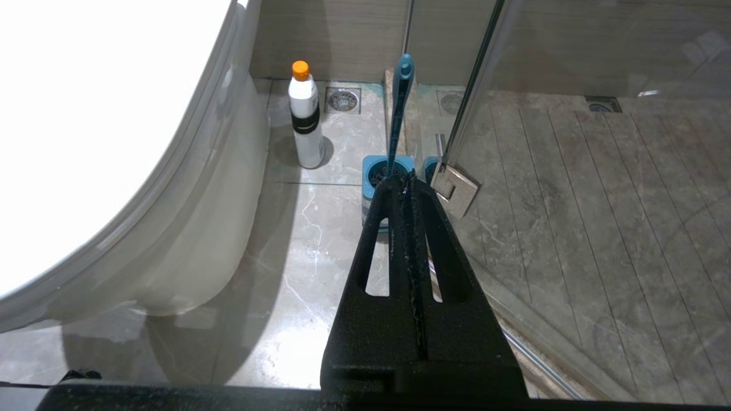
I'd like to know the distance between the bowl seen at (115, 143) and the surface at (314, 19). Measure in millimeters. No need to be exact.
601

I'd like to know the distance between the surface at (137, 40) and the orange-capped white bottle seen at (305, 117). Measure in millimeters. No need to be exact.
298

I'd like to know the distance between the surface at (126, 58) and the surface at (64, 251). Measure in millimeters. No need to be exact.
283

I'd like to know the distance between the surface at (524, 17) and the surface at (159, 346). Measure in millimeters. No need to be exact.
740

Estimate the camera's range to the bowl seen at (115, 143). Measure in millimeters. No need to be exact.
389

